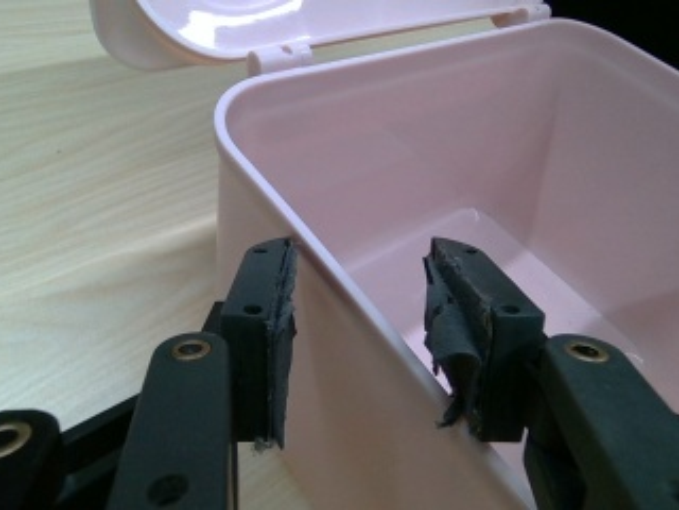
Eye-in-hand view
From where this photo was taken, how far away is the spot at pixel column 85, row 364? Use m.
0.195 m

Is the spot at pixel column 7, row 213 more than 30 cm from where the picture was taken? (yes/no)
no

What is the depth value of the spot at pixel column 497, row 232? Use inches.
12.1 in

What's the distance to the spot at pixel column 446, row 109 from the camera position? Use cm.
22.3 cm

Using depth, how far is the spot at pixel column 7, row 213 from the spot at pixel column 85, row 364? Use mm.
100 mm

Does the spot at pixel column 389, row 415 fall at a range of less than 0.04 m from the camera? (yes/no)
no

